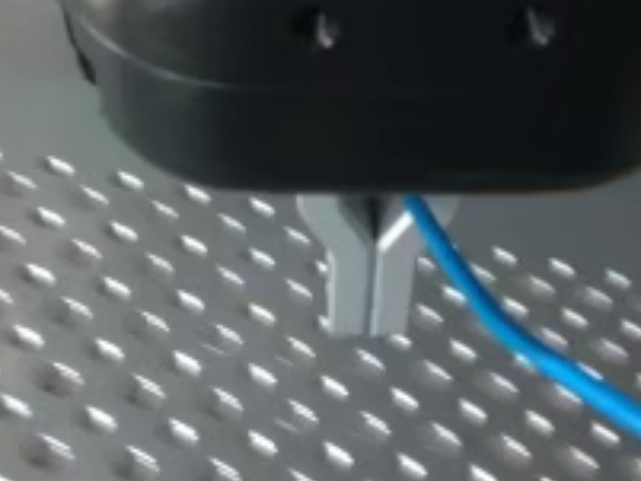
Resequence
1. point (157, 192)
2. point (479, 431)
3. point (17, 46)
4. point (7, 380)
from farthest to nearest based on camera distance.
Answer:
point (17, 46) > point (157, 192) > point (479, 431) > point (7, 380)

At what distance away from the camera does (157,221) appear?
11.01 inches

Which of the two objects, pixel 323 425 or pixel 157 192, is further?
pixel 157 192

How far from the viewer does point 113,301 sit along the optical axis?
0.256 m

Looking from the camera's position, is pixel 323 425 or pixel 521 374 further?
pixel 521 374

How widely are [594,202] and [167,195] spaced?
152mm

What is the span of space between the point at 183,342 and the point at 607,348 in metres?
0.133

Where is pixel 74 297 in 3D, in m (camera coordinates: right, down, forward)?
(-0.064, 0.015, 0.252)

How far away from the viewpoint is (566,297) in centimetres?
30.6

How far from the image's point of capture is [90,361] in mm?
242

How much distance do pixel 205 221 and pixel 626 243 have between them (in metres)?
0.146

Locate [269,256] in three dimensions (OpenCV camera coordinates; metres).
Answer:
(-0.015, 0.005, 0.281)

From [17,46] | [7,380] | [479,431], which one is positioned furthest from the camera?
[17,46]

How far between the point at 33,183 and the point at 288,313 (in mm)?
81

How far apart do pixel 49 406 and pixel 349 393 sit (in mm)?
78

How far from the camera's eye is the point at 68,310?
0.250m

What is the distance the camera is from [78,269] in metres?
0.259

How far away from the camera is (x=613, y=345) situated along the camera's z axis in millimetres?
299

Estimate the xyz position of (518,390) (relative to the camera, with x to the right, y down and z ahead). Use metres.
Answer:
(0.056, 0.043, 0.276)

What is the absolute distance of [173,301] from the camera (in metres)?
0.262

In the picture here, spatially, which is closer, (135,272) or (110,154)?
(135,272)

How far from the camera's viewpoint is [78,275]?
10.11 inches

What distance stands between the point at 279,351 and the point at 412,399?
0.039m
